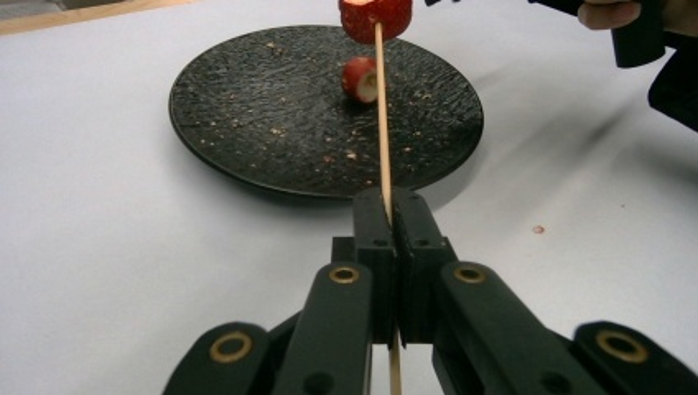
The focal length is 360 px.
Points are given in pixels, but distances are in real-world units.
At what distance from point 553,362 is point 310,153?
18.3 centimetres

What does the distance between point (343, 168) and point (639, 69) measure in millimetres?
353

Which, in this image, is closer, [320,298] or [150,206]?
[320,298]

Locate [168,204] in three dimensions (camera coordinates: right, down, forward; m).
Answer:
(-0.099, 0.004, 0.196)

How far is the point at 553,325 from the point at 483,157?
119 millimetres

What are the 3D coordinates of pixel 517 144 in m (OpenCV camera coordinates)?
(0.123, -0.039, 0.260)

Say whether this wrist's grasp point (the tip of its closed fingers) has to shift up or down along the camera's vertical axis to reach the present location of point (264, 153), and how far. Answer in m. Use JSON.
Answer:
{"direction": "up", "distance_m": 0.033}

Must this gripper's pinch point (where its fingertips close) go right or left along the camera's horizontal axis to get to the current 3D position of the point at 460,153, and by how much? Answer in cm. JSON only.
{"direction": "right", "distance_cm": 5.6}

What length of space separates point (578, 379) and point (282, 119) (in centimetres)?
22.1

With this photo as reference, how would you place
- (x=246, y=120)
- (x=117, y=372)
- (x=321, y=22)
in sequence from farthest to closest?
(x=321, y=22), (x=246, y=120), (x=117, y=372)

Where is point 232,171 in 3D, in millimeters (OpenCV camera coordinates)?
(-60, -13, 183)

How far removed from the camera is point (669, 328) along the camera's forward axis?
0.168m

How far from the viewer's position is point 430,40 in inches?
14.63

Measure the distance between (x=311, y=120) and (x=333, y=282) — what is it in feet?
0.618

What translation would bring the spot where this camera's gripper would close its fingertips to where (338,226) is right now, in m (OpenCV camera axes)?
(-0.016, 0.008, 0.082)

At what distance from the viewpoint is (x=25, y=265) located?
0.165m

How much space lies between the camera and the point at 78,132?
0.230 m

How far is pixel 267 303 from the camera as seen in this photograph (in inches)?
6.38

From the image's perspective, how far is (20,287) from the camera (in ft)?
0.517

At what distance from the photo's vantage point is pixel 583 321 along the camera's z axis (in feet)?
0.549

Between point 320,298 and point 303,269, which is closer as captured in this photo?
point 320,298

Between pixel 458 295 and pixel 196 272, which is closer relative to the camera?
pixel 458 295

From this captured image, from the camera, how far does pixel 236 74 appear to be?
0.264 m

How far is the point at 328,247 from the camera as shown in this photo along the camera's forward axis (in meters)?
0.185

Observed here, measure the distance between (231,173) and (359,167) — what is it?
0.235ft

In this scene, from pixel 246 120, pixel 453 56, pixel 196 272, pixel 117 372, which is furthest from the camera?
pixel 453 56

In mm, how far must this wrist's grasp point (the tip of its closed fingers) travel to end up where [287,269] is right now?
78
